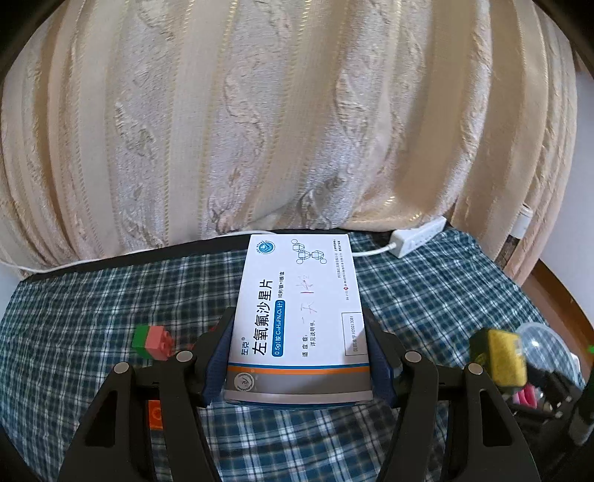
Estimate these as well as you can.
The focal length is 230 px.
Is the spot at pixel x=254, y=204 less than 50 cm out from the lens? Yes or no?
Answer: Yes.
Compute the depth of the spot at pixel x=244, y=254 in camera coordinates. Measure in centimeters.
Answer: Roughly 37.7 cm.
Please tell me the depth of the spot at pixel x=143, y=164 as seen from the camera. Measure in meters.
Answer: Roughly 0.272 m.
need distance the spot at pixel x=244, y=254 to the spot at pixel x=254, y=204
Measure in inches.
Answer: Roughly 3.4 in.
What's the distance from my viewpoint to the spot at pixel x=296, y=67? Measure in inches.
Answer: Roughly 9.6 in.
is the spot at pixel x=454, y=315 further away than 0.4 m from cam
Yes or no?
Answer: No.
